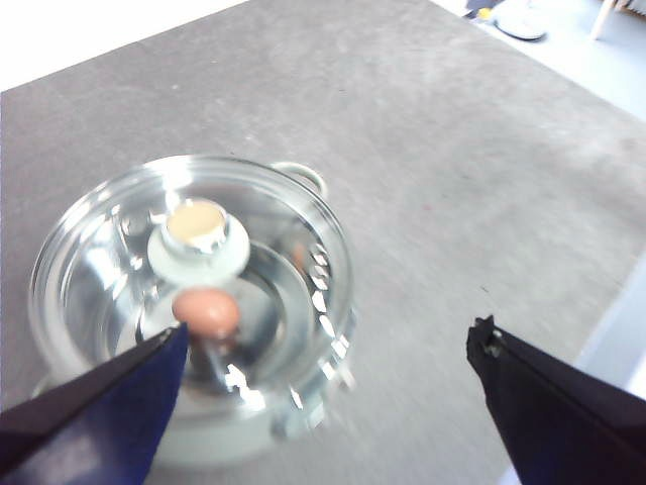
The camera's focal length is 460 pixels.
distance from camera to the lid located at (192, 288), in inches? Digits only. 12.8
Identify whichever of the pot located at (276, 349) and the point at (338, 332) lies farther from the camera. pot located at (276, 349)
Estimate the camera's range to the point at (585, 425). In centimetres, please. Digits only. 8.3
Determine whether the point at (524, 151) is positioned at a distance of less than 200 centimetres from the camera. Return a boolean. True
